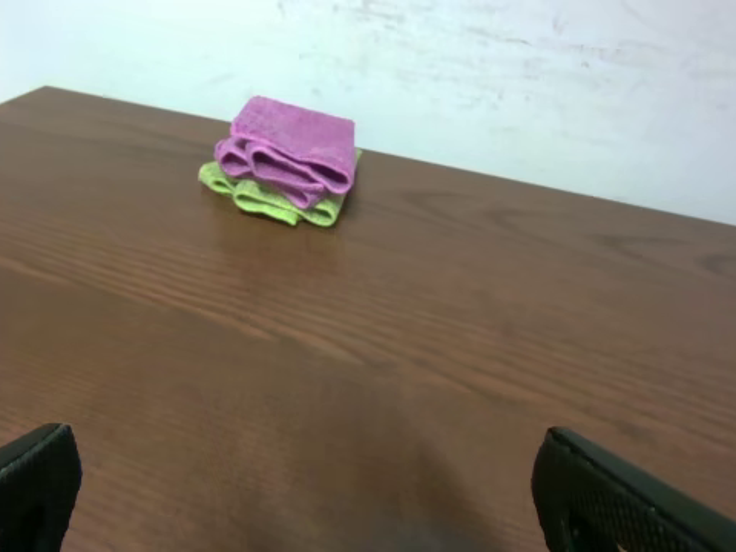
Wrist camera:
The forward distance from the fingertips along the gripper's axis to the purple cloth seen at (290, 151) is 35.1 cm.
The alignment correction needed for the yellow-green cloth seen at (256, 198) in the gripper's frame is 4.1 cm to the left and 6.0 cm down.
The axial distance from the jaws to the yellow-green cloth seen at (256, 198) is 35.6 cm.
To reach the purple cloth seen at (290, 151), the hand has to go left.
